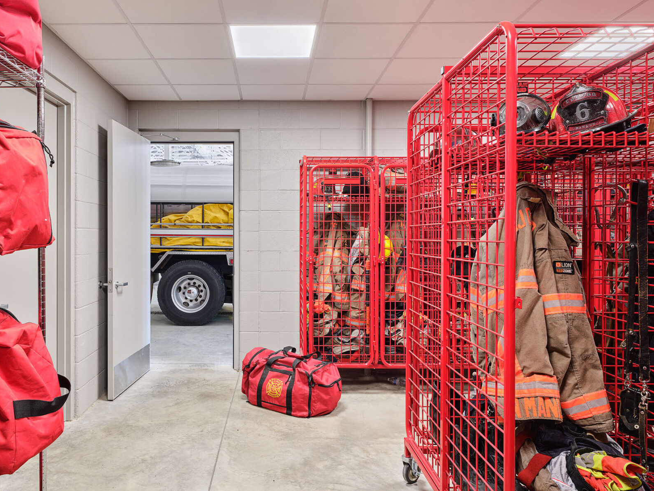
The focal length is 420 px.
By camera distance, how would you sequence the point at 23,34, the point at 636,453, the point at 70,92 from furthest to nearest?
the point at 70,92 > the point at 636,453 > the point at 23,34

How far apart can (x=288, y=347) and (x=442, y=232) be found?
2082 mm

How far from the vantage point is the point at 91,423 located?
292cm

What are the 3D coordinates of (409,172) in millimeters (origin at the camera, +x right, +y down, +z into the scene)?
(401, -354, 2038)

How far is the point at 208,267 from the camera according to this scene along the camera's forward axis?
19.4ft

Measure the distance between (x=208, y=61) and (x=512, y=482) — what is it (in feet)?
10.5

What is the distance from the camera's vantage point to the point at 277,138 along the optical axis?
410cm

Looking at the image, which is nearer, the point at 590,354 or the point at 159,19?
the point at 590,354

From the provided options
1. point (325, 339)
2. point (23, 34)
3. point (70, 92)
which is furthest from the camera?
point (325, 339)

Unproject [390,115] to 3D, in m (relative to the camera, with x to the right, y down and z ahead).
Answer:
(0.62, -1.28, 4.12)

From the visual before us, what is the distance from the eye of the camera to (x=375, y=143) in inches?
162

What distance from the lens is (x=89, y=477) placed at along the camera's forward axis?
2242mm

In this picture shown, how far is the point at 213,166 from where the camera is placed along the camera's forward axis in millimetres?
6148

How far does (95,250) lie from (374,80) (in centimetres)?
267

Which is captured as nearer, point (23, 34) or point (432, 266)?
point (23, 34)

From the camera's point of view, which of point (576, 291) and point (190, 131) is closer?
point (576, 291)

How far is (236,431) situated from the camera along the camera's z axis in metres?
2.79

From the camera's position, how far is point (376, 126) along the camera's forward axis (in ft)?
13.5

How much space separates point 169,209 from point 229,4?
4.38 meters

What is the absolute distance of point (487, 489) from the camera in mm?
1339

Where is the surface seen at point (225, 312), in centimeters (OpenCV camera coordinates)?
(-166, 111, 695)

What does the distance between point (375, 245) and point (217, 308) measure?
3.36m

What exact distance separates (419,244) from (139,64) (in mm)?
2615
